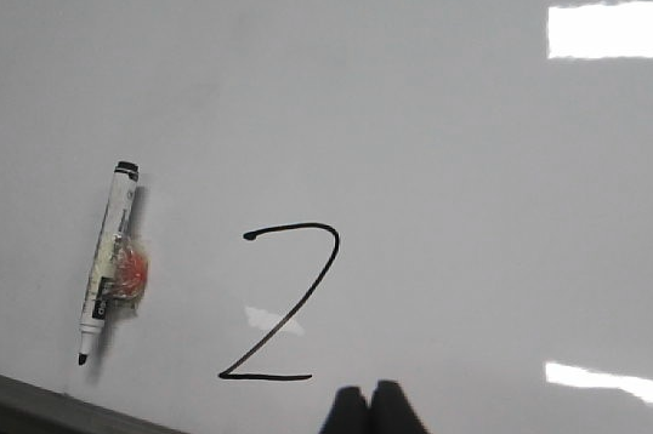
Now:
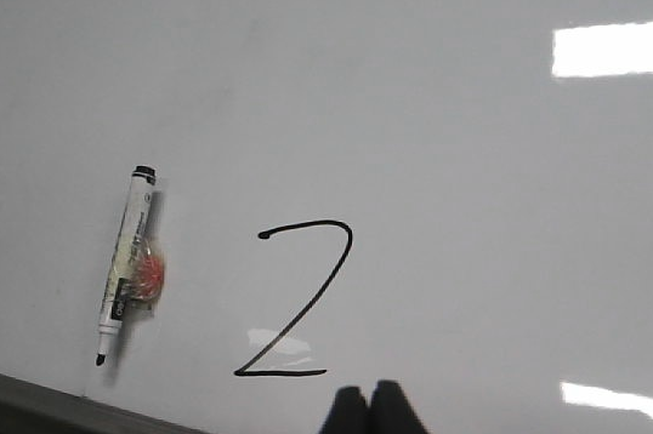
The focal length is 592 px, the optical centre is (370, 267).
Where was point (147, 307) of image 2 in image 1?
[130, 306]
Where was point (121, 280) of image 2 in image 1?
[104, 279]
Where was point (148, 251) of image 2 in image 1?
[131, 249]
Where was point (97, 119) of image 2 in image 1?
[78, 110]
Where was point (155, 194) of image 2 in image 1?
[138, 191]
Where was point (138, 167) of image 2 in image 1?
[121, 163]
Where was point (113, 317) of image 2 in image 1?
[95, 316]
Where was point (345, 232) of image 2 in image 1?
[332, 235]
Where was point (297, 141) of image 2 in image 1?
[284, 140]
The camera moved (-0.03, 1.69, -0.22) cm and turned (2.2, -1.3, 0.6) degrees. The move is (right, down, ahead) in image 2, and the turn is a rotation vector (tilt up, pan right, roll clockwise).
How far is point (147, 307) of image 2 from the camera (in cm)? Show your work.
Same point in image 1: (130, 306)
Lens distortion: small
Without the rotation = (130, 306) rotated by (-2.2, 1.3, -0.6) degrees = (145, 331)
Parallax in y = 331 - 307 = 24 px
Pixels from centre = 331 - 267 = 64 px
Depth = (focal length · move down - pixels from centre · move ahead) / parallax = (592 · 1.69 - 64 · (-0.22)) / 24 = (1000.48 - (-14.08)) / 24 = 1014.56 / 24 = 42.3 cm
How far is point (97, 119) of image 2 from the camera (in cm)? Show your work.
Same point in image 1: (78, 110)
Lens distortion: small
Without the rotation = (78, 110) rotated by (-2.2, 1.3, -0.6) degrees = (96, 139)
Parallax in y = 139 - 119 = 20 px
Pixels from centre = 139 - 267 = -128 px
Depth = (focal length · move down - pixels from centre · move ahead) / parallax = (592 · 1.69 - (-128) · (-0.22)) / 20 = (1000.48 - 28.16) / 20 = 972.32 / 20 = 48.6 cm
